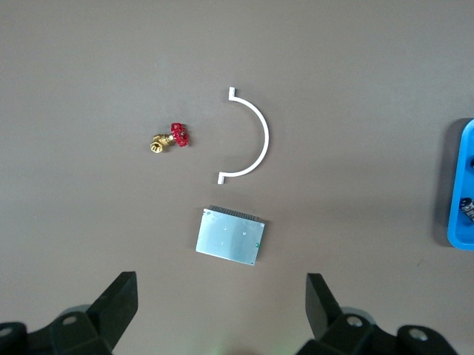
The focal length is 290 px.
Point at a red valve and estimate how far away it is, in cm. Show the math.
Location: (178, 131)
Edges: (175, 123), (185, 145)
Size in the image = sqrt((185 - 175)^2 + (145 - 123)^2) = 24 px
Actual size: about 4.9 cm
Depth = focal length * actual size / size in the image = 290 * 4.9 / 24 = 59.2 cm
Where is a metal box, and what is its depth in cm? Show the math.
Location: (231, 233)
Edges: (200, 227), (260, 242)
Size in the image = sqrt((260 - 200)^2 + (242 - 227)^2) = 62 px
Actual size: about 13.1 cm
Depth = focal length * actual size / size in the image = 290 * 13.1 / 62 = 61.3 cm
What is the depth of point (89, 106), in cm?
62.0
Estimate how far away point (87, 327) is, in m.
0.100
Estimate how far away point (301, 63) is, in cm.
56.5
